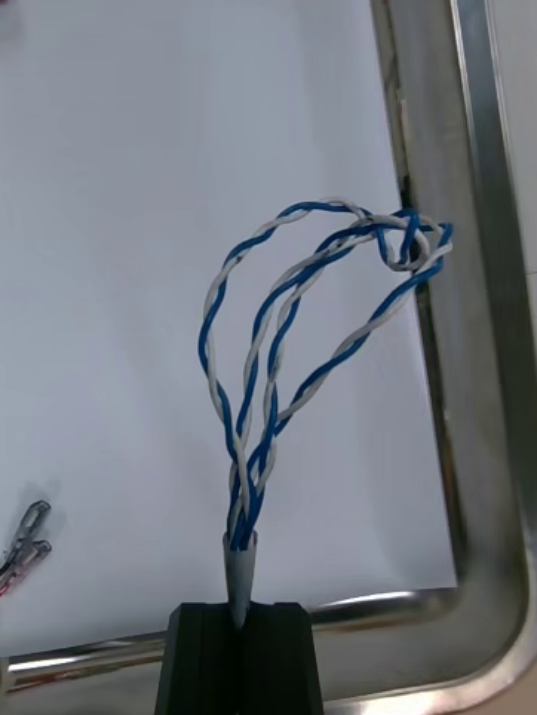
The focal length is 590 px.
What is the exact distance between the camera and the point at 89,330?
188mm

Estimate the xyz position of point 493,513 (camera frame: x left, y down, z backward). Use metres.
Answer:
(-0.071, 0.049, -0.190)

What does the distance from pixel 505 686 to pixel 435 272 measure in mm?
127

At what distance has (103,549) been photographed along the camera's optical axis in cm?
19.7

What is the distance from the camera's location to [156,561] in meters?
0.199

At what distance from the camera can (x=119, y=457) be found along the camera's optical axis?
0.636 feet

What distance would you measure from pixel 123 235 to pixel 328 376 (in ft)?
0.267

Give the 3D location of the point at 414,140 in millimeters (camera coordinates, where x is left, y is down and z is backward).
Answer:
(-47, -69, -186)

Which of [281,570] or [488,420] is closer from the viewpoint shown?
[488,420]

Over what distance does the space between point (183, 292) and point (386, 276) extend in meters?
0.067

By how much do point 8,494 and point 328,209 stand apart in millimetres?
142

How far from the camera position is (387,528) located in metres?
0.203

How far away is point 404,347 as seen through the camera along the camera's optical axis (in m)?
0.197

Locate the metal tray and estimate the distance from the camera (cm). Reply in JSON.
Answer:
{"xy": [482, 309], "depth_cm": 17.1}

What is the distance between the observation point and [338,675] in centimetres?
18.5

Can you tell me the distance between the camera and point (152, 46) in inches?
7.09

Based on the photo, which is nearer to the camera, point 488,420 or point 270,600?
point 488,420
